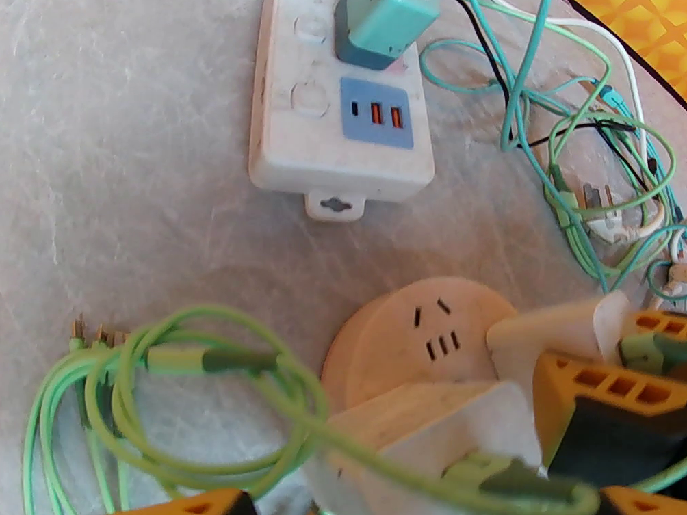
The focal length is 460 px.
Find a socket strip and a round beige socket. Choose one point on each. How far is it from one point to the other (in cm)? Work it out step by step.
Socket strip: pixel (302, 151), depth ≈ 16.6 cm
Round beige socket: pixel (418, 334), depth ≈ 18.0 cm
Difference across the image ≈ 8.3 cm
Depth difference = 18.0 - 16.6 = 1.4 cm
Distance = √(difference across the image² + depth difference²) = √(8.3² + 1.4²) = 8.4 cm
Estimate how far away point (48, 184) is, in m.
0.137
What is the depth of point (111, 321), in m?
0.144
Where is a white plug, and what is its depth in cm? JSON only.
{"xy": [430, 445], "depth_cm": 11.8}
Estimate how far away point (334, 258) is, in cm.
19.8
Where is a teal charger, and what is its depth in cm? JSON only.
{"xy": [391, 3], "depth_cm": 15.0}
